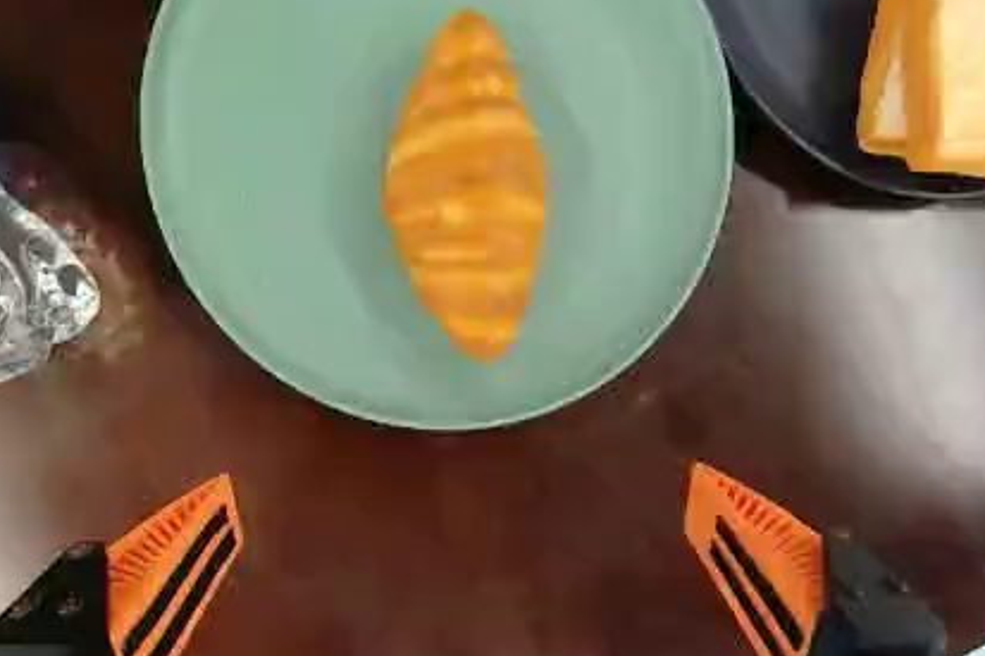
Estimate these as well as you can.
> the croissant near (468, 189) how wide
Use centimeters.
Somewhere near 6 cm.
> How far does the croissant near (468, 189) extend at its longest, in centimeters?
Maybe 14 cm.
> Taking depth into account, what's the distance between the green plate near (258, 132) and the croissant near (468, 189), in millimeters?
Best guess: 101 mm.
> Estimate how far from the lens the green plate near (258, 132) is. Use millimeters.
The green plate near (258, 132) sits about 247 mm away.
